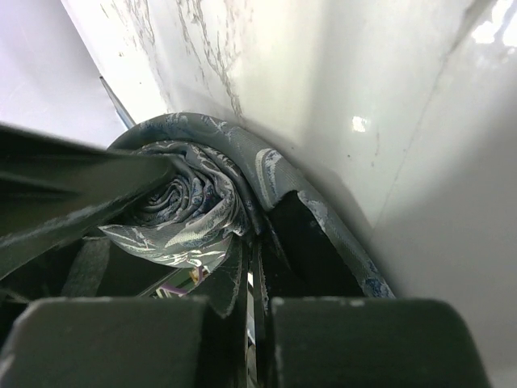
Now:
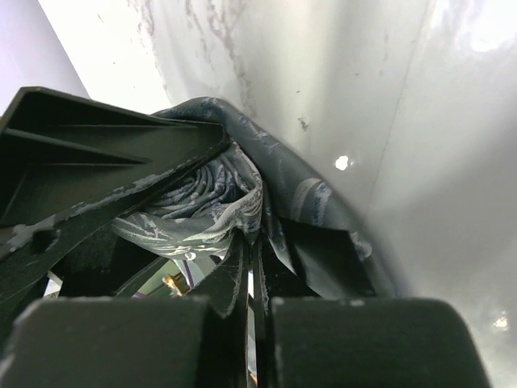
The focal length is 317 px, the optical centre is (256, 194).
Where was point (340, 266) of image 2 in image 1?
moved
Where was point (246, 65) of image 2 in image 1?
[242, 106]
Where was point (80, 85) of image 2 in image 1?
[90, 61]
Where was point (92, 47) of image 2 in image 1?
[98, 34]
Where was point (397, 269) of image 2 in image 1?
hidden
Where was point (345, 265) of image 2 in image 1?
moved
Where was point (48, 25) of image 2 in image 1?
out of view
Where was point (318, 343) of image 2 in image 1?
on the gripper
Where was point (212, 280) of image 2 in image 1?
on the gripper
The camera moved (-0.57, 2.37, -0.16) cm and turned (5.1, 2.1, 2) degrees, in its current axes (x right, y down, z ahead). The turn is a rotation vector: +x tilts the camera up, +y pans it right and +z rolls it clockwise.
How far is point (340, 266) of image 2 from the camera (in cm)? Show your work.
Same point in image 1: it moved, so can't triangulate
Depth ≈ 9.8 cm
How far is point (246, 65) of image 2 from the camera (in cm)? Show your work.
Same point in image 1: (242, 106)
Lens distortion: small
With the camera's turn undone = (242, 106) rotated by (-5.1, -2.1, -2) degrees = (228, 136)
Disparity in y = 136 - 65 = 71 px
Pixels from centre = 136 - 194 = -58 px
Depth = (focal length * move down - pixels from centre * move ahead) / disparity = (317 * 2.37 - (-58) * (-0.16)) / 71 = (751.29 - 9.28) / 71 = 742.01 / 71 = 10.5 cm
